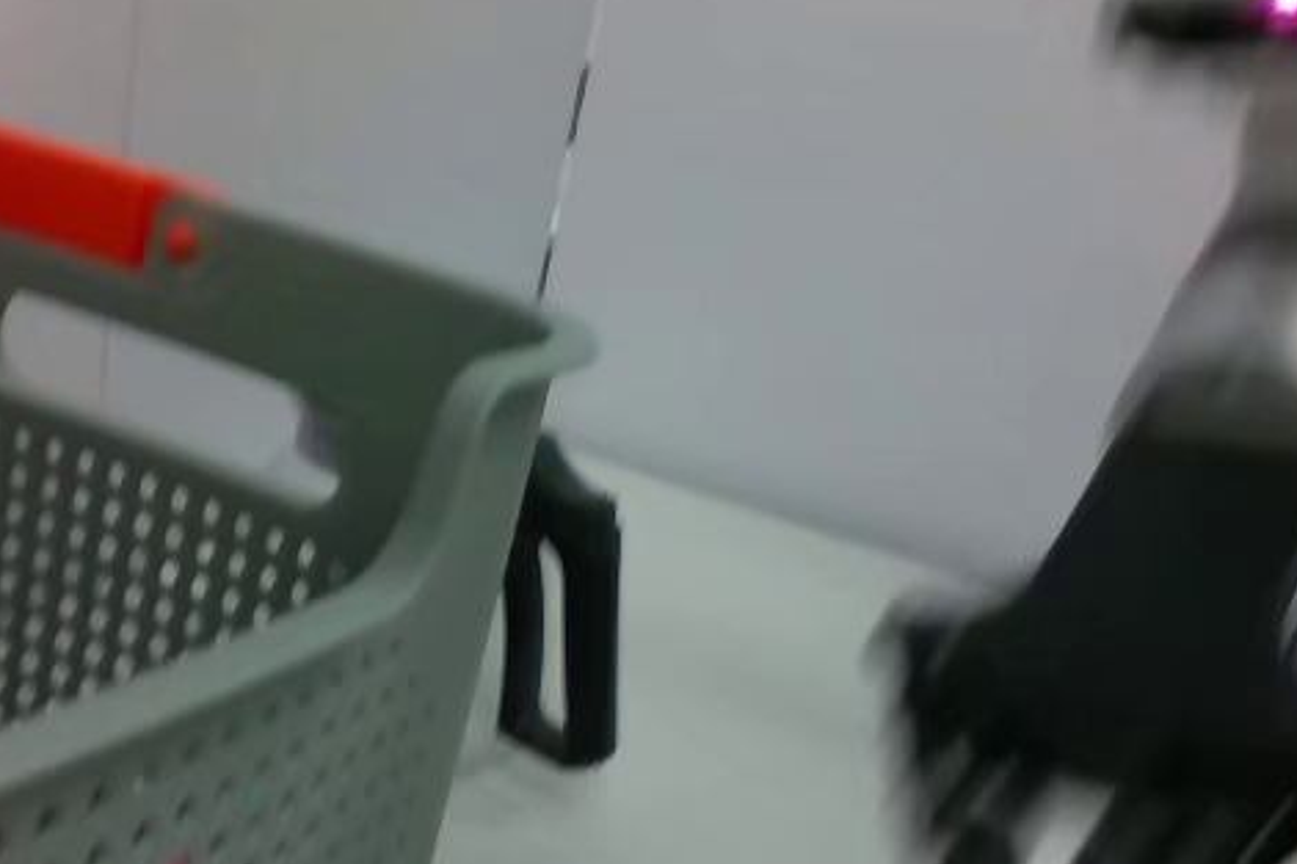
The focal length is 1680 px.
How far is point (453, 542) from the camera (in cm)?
29.5
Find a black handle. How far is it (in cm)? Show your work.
Pixel: (567, 627)
Endpoints: (556, 763), (563, 453)
Apparent span = √((563 - 556)² + (763 - 453)²) = 310 px
Actual span ≈ 10.0 cm
Distance = focal length · actual span / apparent span = 1680 · 10.0 / 310 = 54.2 cm
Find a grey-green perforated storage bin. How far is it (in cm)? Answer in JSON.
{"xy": [31, 807], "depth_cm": 22.3}
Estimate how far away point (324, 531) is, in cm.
39.6
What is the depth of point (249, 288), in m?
0.390
